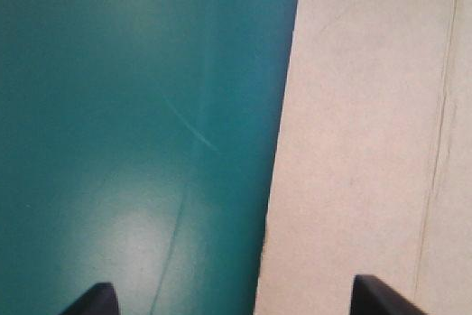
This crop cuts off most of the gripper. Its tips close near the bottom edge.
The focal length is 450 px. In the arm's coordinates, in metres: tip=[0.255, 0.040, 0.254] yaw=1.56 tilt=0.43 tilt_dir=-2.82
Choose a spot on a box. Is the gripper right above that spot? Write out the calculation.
Box: at (360, 180)
Spot straight below the gripper: (272, 250)
Gap right in the image ≈ 0.059 m
Gap up in the image ≈ 0.045 m
Image right, in the arm's axes = (cos(yaw), sin(yaw)) = (cos(1.56), sin(1.56)) = (0.011, 1.000)
Image up, in the arm's axes = (-sin(yaw), cos(yaw)) = (-1.000, 0.011)
Move = gap right × image right + gap up × image up = 0.059 × (0.011, 1.000) + 0.045 × (-1.000, 0.011) = (-0.044, 0.059) m
New position = tip + move = (0.255, 0.040) + (-0.044, 0.059) = (0.211, 0.099) m
Distance to move = √((-0.044)² + 0.059²) = 0.074 m
Lined up (within 0.02 m)? 0.074 ≥ 0.02, so no
